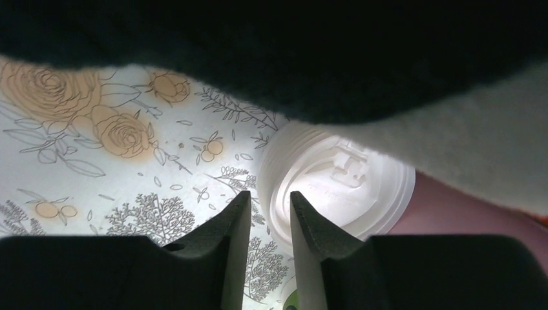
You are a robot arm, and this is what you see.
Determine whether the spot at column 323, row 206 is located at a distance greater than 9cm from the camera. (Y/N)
Y

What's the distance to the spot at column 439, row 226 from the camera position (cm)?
17.3cm

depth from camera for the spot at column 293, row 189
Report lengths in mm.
181mm

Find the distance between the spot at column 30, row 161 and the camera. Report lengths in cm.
15.1cm

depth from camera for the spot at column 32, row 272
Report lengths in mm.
31mm

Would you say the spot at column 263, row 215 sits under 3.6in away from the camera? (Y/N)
N

